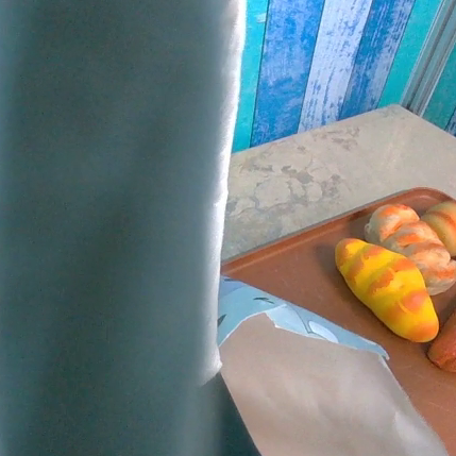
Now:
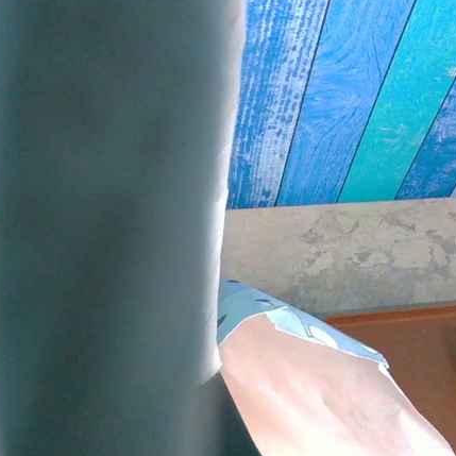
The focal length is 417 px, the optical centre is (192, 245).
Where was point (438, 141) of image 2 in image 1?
[270, 85]
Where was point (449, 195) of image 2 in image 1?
[296, 132]
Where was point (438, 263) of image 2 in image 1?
[297, 194]
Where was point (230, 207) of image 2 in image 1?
hidden
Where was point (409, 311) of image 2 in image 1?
[280, 243]
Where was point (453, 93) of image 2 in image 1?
[268, 37]
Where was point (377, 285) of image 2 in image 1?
[249, 228]
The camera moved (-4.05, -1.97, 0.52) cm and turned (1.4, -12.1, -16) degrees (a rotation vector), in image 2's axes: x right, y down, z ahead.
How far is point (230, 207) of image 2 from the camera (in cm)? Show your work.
Same point in image 1: hidden, so can't triangulate
Estimated depth ≈ 57.6 cm
